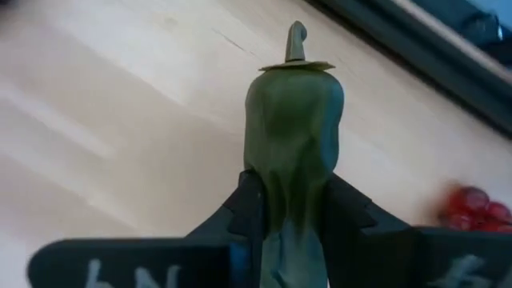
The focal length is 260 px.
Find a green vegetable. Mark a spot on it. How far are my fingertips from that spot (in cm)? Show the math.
Where the fingertips would meet: pixel (279, 188), depth: about 10.9 cm
Green vegetable: pixel (294, 101), depth: about 8.6 cm
Forward = object depth - fingertip depth = 8.6 - 10.9 = -2.3 cm
Right of the fingertips: about 0.3 cm
Down from the fingertips: about -3.3 cm
Total distance = sqrt(forward^2 + right^2 + down^2) = sqrt((-2.3)^2 + 0.3^2 + (-3.3)^2) = 4.0 cm
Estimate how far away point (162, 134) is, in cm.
17.0
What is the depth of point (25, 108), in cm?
16.8
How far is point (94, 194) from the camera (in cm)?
17.3
